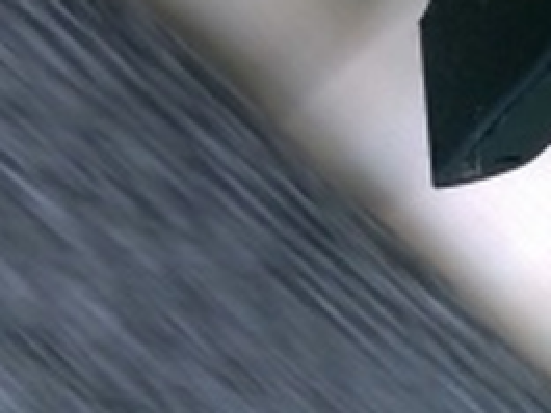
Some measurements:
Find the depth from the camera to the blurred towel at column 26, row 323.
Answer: 12.5 centimetres
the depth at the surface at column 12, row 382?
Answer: 13.4 centimetres
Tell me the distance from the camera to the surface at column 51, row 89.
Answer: 11.6 centimetres
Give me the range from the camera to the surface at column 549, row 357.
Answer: 14.3 centimetres
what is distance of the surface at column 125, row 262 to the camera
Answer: 12.7 centimetres
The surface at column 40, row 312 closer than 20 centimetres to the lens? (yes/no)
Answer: yes
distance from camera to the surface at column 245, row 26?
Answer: 11.7 centimetres
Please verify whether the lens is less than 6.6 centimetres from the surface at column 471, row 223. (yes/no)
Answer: no
